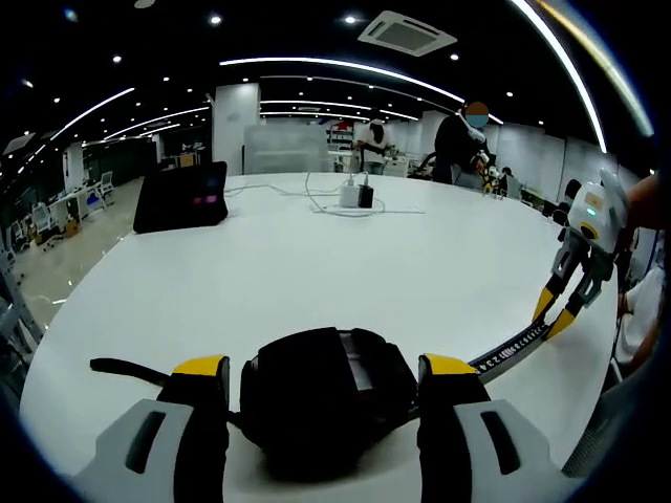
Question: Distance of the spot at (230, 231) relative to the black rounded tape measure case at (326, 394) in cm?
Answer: roughly 38.0 cm

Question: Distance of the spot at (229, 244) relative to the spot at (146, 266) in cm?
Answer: roughly 15.0 cm

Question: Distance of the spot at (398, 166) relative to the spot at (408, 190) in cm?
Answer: roughly 287.1 cm

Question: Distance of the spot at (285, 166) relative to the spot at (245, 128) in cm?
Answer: roughly 31.8 cm

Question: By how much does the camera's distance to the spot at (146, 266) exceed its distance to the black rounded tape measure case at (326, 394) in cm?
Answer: Around 19.1 cm deeper.

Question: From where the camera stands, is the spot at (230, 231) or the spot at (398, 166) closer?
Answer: The spot at (230, 231) is closer.

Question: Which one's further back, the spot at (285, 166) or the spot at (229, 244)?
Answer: The spot at (285, 166), it's more distant.

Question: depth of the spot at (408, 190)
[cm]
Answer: Approximately 84.4 cm.

